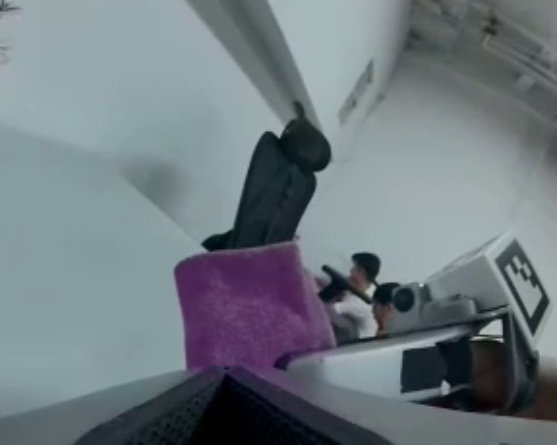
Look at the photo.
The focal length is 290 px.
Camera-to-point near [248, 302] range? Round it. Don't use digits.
fourteen centimetres
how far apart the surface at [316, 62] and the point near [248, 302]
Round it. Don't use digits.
one hundred fifty-three centimetres
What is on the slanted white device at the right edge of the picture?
It is a square black-and-white marker with a blocky pattern, like a fiducial tag.
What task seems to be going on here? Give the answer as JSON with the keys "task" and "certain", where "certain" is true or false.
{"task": "possibly handling or moving a soft item with a gripper", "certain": false}
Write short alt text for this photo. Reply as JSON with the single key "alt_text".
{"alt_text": "Tilted wide-angle view from a gripper camera in a pale room, with a purple fuzzy item and a black item in front and people in the background."}
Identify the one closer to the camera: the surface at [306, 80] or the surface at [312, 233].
the surface at [306, 80]
